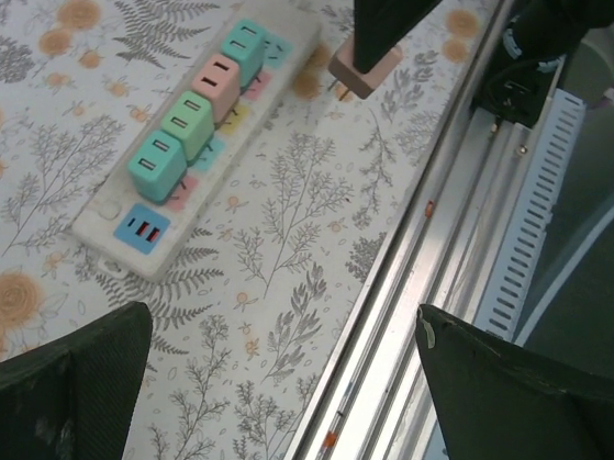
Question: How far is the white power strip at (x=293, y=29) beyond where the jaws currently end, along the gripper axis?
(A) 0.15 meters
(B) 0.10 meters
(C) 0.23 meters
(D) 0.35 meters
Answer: D

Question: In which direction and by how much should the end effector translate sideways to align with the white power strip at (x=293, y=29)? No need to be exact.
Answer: right by 0.01 meters

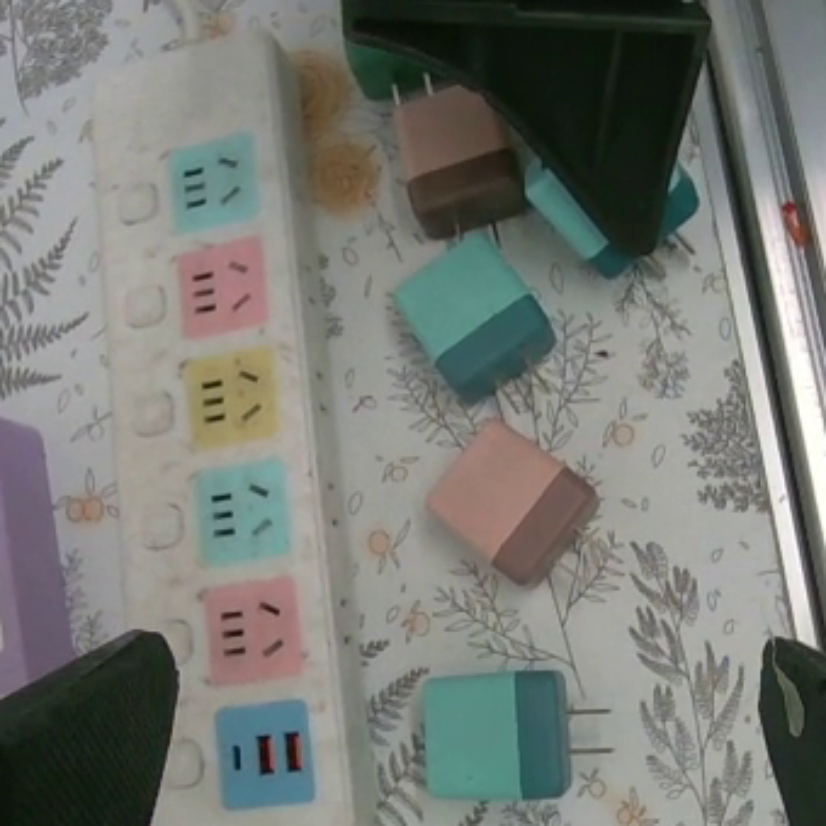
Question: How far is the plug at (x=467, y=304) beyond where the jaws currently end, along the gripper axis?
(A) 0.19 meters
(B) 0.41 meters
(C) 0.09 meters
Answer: A

